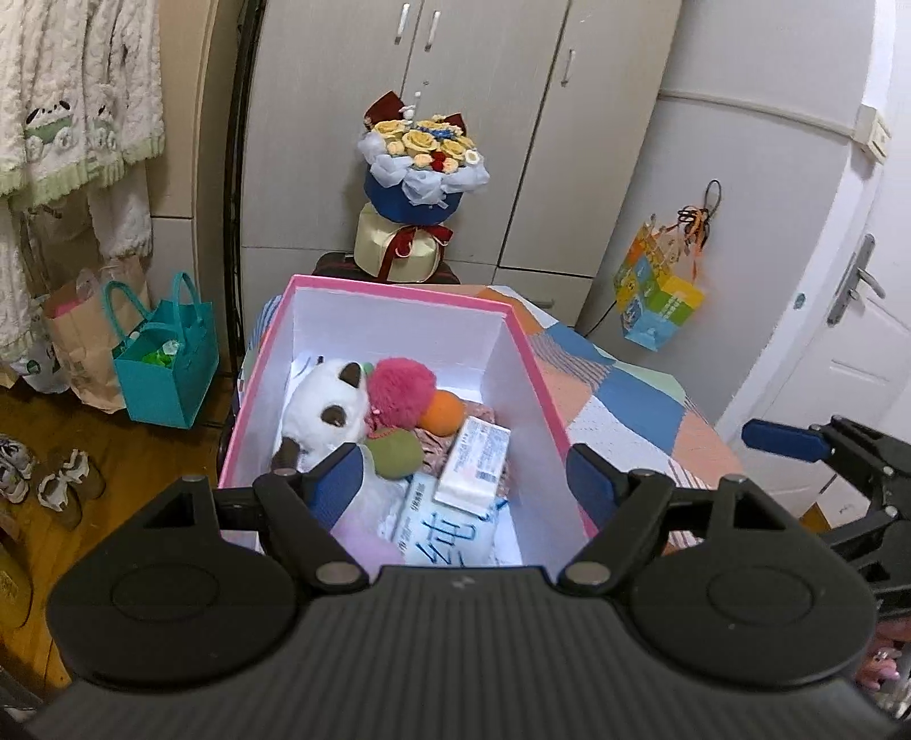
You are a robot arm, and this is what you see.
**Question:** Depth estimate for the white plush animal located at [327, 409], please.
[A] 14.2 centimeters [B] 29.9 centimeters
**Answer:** B

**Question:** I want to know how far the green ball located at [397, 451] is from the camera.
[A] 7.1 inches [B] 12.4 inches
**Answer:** B

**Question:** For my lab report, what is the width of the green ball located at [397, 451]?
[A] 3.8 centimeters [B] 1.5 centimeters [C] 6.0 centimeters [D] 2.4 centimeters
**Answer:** A

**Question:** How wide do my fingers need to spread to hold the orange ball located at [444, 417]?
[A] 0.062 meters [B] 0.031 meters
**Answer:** B

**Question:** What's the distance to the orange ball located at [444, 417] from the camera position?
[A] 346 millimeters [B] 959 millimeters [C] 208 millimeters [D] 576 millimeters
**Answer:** A

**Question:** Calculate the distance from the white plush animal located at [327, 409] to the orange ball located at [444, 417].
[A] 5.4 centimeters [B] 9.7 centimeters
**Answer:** B

